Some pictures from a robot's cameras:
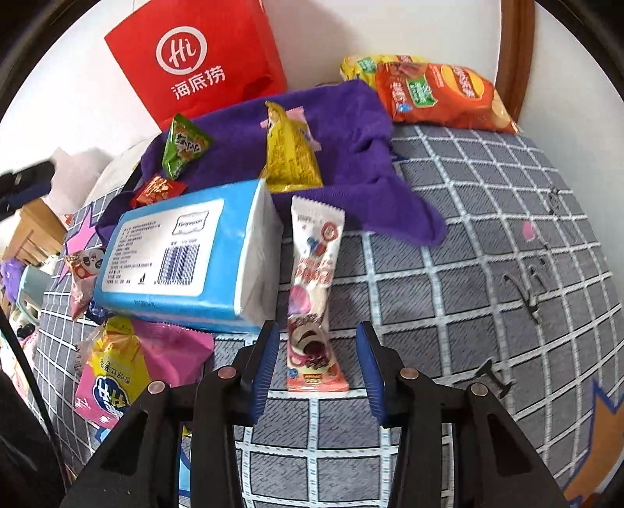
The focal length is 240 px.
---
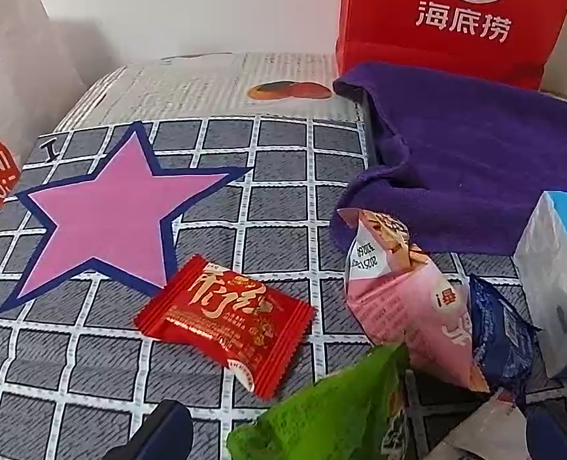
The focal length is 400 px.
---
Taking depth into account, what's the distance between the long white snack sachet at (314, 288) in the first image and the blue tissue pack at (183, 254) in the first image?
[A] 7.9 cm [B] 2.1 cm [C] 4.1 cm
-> [A] 7.9 cm
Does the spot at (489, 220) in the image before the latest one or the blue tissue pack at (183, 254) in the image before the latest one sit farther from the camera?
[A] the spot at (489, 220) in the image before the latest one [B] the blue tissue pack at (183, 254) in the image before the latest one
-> [A] the spot at (489, 220) in the image before the latest one
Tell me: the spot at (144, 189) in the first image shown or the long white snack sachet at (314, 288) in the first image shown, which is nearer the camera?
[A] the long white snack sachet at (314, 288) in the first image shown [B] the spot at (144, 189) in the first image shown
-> [A] the long white snack sachet at (314, 288) in the first image shown
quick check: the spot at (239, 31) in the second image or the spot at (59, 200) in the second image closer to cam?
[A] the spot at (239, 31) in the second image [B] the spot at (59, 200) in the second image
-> [B] the spot at (59, 200) in the second image
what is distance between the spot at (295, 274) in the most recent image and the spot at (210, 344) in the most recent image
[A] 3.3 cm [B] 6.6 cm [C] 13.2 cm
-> [B] 6.6 cm
